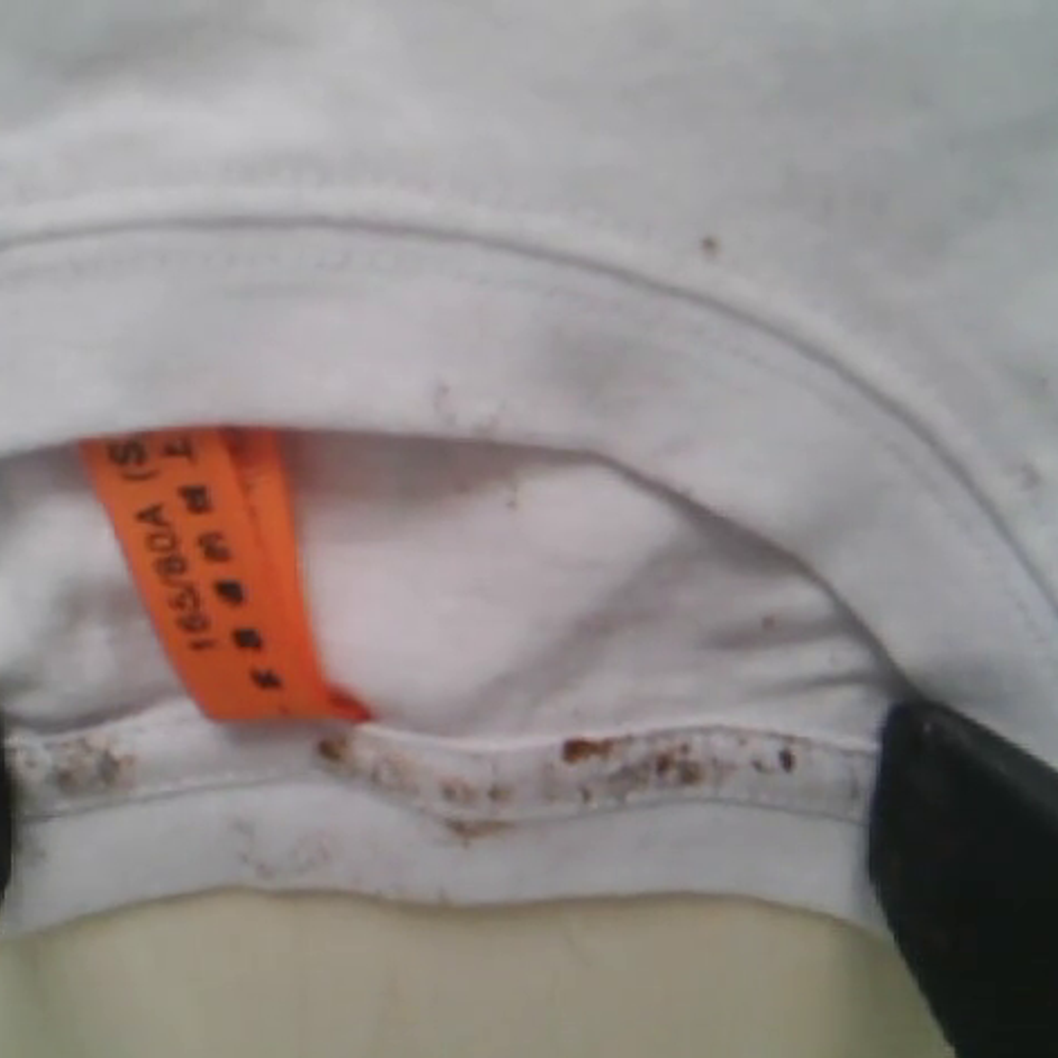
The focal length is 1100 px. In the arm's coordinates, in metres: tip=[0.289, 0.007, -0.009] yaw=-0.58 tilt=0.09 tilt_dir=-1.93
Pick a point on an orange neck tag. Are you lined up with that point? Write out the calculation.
Orange neck tag: pixel (225, 576)
Where the gripper would land: (449, 784)
Gap right in the picture ≈ -0.022 m
Gap up in the picture ≈ 0.028 m
Picture right, in the arm's axes = (cos(yaw), sin(yaw)) = (cos(-0.58), sin(-0.58)) = (0.836, -0.548)
Picture up, in the arm's axes = (-sin(yaw), cos(yaw)) = (0.548, 0.836)
Move = gap right × picture right + gap up × picture up = -0.022 × (0.836, -0.548) + 0.028 × (0.548, 0.836) = (-0.003, 0.035) m
Goal = tip + move = (0.289, 0.007) + (-0.003, 0.035) = (0.286, 0.042) m
Length of the move = √((-0.003)² + 0.035²) = 0.035 m
Lined up (within 0.02 m)? 0.035 ≥ 0.02, so no
